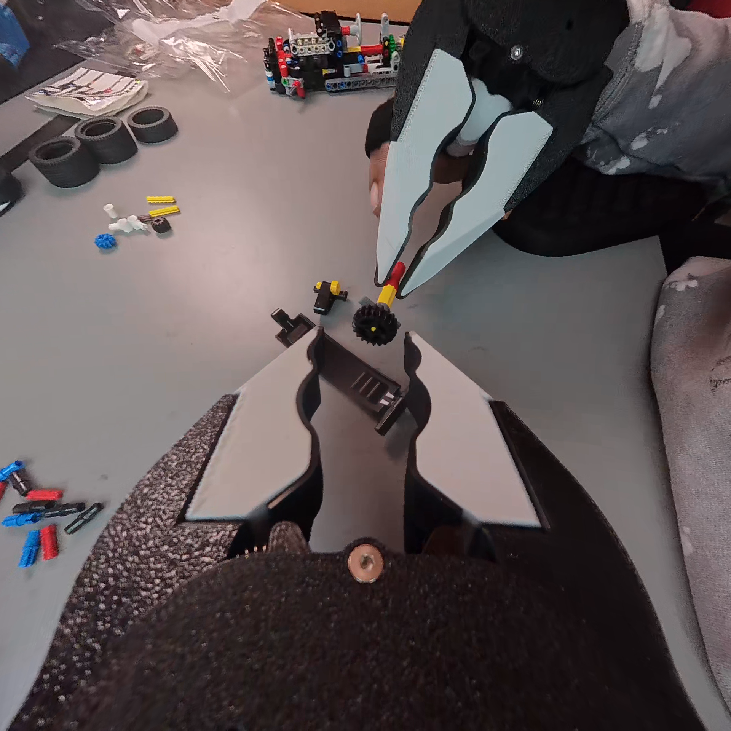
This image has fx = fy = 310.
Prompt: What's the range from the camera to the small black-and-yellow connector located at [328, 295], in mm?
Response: I'd say 206 millimeters.

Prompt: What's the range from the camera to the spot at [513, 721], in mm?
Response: I'd say 37 millimeters.

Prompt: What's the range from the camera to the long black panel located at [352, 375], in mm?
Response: I'd say 191 millimeters.

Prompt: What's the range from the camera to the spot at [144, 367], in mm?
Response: I'd say 198 millimeters.

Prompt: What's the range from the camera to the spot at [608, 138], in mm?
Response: I'd say 239 millimeters.

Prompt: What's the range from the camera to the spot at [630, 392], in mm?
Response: I'd say 187 millimeters.

